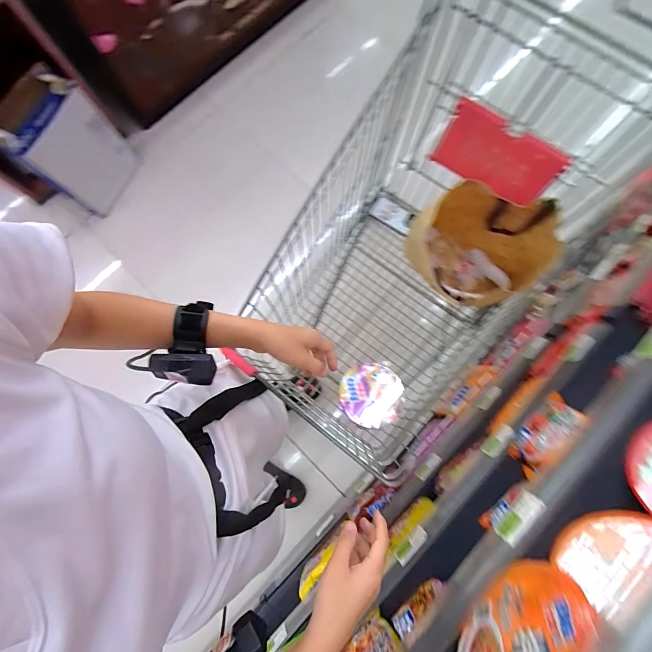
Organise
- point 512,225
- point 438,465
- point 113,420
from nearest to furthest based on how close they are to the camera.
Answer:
point 113,420, point 512,225, point 438,465

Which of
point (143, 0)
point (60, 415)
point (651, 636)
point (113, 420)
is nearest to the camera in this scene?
point (60, 415)

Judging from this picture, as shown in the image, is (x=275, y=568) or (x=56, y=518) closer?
(x=56, y=518)

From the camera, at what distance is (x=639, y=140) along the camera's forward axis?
1.946 feet

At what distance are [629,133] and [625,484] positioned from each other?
58.9cm

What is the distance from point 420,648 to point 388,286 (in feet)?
2.480

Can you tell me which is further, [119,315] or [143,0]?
[143,0]

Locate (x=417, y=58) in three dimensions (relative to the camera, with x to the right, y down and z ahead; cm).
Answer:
(18.4, -54.0, 68.2)

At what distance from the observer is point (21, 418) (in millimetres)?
171

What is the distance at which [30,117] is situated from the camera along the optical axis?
3.599 feet

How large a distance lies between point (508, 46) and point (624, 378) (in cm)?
62.7

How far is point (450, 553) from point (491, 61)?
96.1 centimetres

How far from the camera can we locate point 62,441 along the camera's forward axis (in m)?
0.182

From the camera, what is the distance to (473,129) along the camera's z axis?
74.4 cm

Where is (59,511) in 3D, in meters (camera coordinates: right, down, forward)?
(-0.134, 0.094, 0.170)

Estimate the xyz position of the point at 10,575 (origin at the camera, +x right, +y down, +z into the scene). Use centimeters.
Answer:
(-13.9, 10.9, 14.8)

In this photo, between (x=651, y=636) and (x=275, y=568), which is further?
(x=275, y=568)

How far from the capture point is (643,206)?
1.131m

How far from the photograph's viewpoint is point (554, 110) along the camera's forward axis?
2.063 ft

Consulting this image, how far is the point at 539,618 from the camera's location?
395 mm

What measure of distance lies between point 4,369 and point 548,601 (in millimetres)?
577

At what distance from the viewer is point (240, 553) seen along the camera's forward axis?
0.428 metres

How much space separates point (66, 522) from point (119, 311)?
0.234 meters
